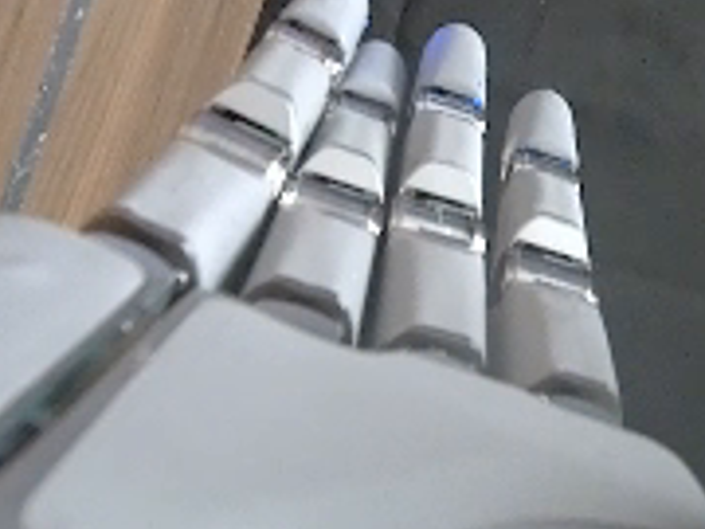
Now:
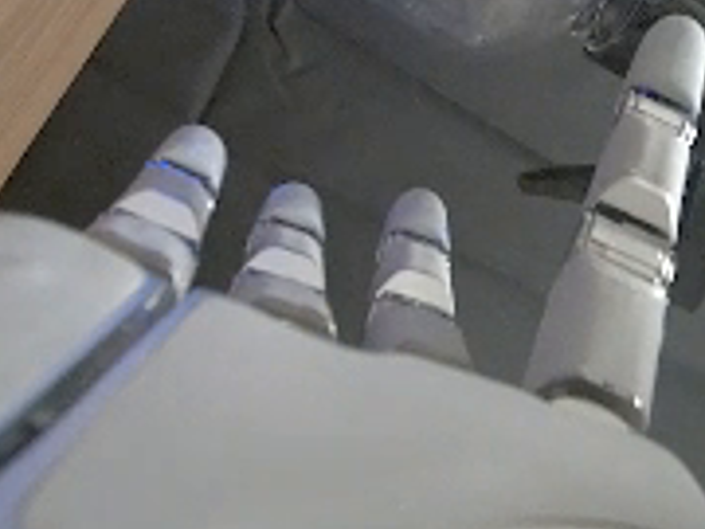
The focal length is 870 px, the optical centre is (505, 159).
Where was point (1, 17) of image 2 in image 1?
out of view
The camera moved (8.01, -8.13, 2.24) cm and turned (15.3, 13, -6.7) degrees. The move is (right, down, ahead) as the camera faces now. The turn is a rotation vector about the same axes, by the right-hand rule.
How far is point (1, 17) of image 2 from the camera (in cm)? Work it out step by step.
In image 1: out of view, so can't triangulate
Depth by eye ≈ 42.9 cm
